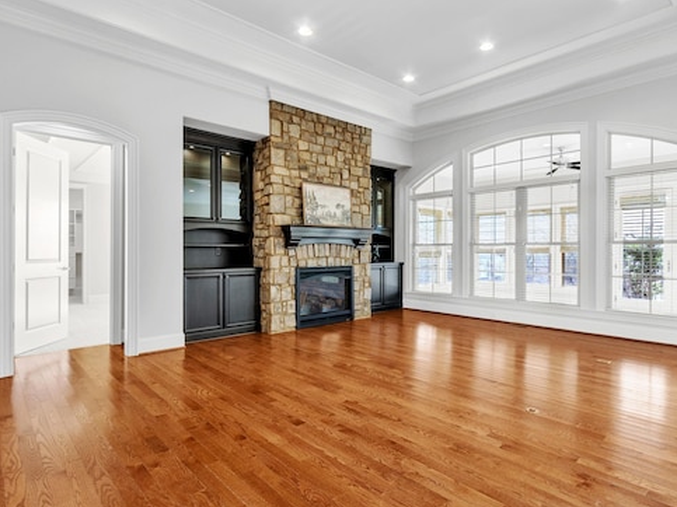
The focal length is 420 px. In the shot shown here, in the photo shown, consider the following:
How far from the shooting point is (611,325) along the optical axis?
5369mm

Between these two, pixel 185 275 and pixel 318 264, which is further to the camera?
pixel 318 264

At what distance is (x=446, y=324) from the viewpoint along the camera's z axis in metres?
6.36

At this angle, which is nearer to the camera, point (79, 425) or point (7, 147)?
point (79, 425)

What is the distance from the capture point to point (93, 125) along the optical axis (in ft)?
14.6

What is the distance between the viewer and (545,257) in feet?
20.1

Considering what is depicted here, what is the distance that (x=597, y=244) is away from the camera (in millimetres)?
5502

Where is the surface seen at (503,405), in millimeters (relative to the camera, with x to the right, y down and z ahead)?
(1248, 1141, 3055)

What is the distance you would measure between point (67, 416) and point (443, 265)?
5.99m

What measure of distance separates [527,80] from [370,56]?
2.34 metres

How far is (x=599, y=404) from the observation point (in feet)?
9.97

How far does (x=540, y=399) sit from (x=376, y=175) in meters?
5.75

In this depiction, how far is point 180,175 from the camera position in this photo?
5127 millimetres

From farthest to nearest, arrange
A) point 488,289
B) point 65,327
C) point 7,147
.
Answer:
point 488,289 > point 65,327 > point 7,147

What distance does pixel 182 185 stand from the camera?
5.34 m

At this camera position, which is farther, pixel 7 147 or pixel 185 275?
pixel 185 275

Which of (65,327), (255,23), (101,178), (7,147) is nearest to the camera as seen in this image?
(7,147)

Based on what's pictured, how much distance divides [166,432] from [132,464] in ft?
1.29

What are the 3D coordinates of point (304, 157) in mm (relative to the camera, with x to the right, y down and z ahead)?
(-480, -1425, 6204)

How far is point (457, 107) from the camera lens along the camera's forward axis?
267 inches

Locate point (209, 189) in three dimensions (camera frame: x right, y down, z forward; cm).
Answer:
(-179, -90, 599)

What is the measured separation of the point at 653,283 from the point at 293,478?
5.22m

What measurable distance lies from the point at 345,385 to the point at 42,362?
3206 mm
